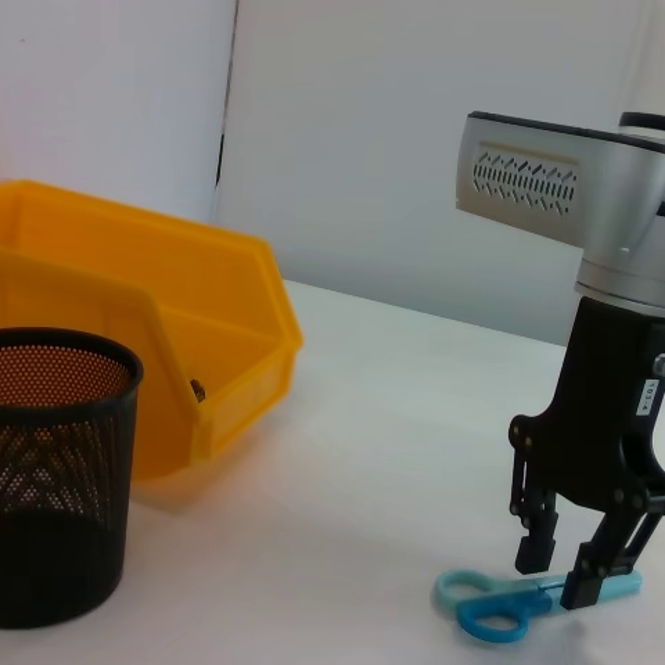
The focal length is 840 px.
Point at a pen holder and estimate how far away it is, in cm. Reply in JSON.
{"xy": [27, 478], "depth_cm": 33.5}
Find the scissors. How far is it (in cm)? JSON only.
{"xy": [492, 610], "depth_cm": 41.1}
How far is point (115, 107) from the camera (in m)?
0.668
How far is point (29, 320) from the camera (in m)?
0.441
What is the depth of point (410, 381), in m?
0.678
